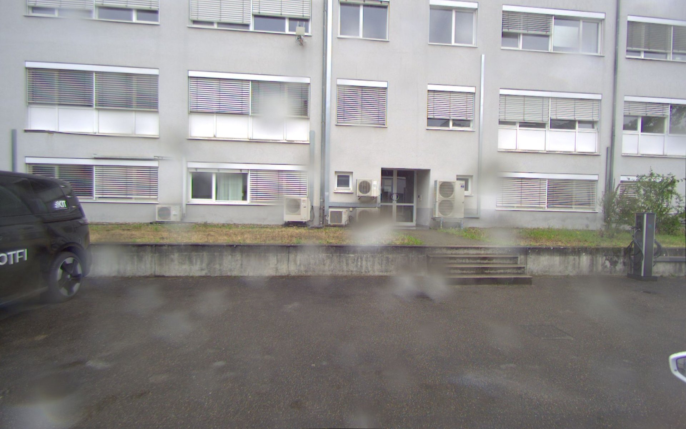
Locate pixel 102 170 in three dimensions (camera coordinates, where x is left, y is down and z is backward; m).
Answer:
(8.47, -1.56, -12.26)

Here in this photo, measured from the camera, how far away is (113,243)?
7091 mm

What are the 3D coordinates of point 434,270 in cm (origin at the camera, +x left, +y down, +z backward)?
(-187, 108, -736)

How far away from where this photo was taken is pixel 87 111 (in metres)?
12.2

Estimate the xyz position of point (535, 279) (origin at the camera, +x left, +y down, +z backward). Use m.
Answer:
(-4.20, 1.33, -7.79)

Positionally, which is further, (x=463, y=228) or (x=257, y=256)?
(x=463, y=228)

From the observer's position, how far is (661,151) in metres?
14.6

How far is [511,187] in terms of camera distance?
45.5ft

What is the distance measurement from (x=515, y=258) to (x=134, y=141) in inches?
487

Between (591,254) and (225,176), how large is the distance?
11.5 meters

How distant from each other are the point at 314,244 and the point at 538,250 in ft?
16.9

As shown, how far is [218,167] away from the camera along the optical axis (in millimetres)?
12606

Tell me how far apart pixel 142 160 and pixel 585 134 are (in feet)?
55.5

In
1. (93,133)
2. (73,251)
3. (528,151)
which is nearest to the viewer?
(73,251)

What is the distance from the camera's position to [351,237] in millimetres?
8417

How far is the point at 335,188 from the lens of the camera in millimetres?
13118

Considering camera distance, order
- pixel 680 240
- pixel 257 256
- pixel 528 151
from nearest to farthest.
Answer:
pixel 257 256 < pixel 680 240 < pixel 528 151

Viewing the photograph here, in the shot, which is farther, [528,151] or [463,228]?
[528,151]

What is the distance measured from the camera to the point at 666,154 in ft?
47.5

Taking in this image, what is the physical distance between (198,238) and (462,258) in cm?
569

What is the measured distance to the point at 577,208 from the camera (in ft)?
46.3

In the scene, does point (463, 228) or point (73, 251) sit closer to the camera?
point (73, 251)

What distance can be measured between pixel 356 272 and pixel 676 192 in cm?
1533
